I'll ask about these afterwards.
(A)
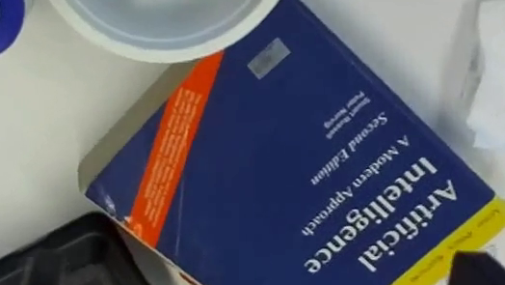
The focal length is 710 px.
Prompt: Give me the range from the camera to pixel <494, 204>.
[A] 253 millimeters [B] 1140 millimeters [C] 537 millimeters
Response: C

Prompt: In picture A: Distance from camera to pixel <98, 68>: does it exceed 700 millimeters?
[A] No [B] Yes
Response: A

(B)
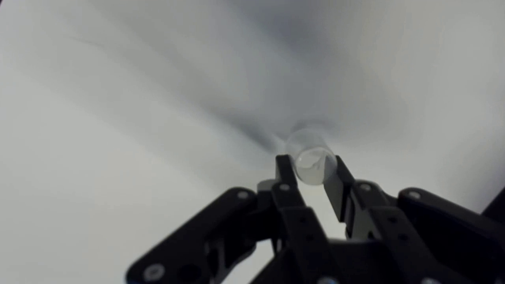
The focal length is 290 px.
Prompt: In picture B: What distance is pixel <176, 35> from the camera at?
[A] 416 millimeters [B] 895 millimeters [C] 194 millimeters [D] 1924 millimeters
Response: C

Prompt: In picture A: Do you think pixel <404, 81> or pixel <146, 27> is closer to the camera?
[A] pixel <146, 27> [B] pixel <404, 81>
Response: A

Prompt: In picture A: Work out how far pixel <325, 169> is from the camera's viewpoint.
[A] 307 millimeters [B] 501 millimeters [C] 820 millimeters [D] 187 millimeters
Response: B

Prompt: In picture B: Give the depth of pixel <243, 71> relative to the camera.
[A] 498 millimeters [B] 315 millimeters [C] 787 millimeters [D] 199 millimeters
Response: D

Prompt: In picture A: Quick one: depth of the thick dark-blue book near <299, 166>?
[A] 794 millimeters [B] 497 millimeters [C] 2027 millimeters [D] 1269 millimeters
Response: B

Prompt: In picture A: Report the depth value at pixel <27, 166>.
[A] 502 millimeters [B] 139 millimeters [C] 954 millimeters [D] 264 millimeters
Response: A

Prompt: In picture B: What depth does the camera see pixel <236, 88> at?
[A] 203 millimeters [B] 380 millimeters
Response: A

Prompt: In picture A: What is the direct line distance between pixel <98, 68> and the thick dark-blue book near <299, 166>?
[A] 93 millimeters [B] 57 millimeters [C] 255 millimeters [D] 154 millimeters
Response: D

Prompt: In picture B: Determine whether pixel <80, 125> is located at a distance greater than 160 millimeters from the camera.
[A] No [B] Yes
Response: B

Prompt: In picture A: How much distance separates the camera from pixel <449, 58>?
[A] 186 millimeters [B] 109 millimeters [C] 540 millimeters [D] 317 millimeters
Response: C

